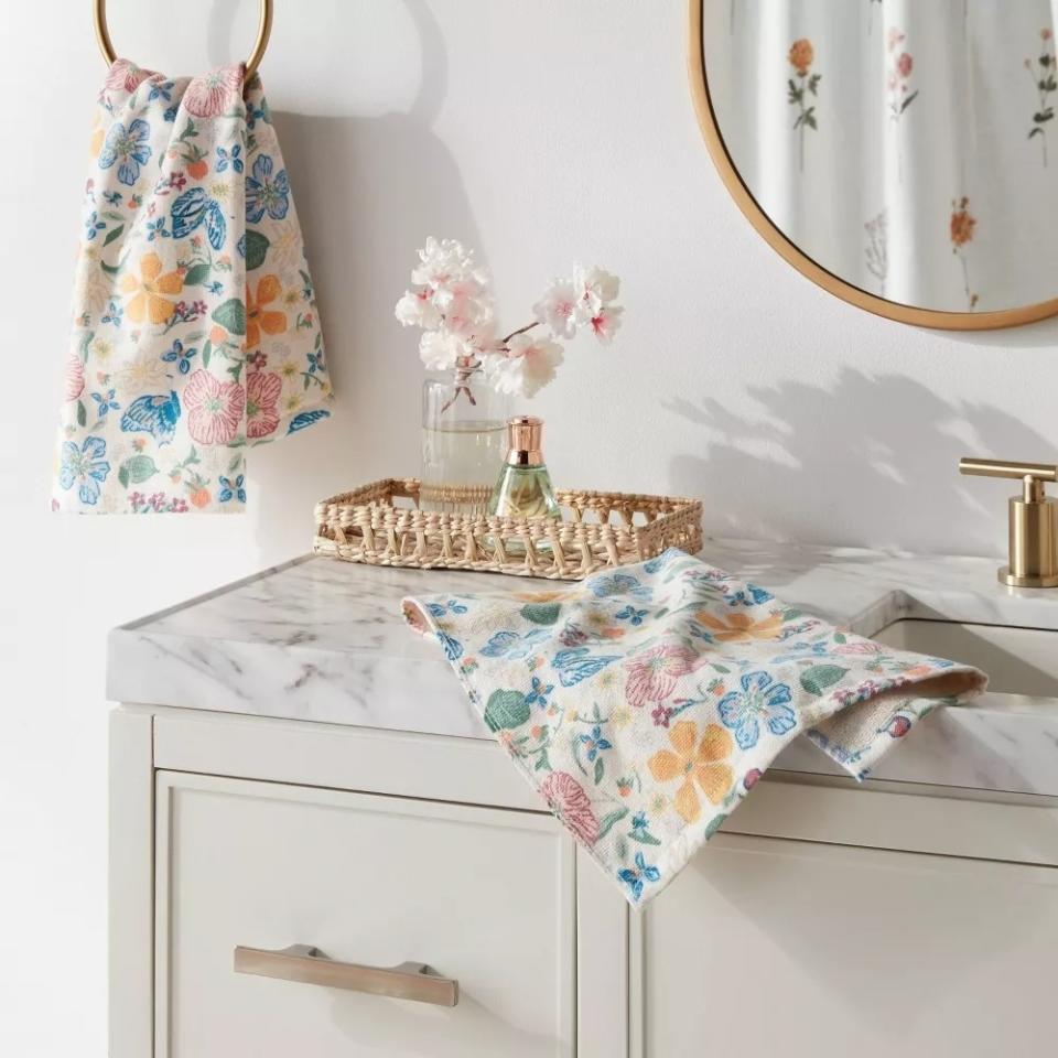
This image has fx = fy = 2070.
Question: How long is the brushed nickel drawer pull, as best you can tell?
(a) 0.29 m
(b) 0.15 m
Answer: (b)

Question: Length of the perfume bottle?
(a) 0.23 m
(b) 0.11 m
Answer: (b)

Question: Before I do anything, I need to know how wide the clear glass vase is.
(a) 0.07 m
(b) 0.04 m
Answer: (a)

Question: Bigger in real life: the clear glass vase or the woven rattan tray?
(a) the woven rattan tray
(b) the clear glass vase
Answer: (a)

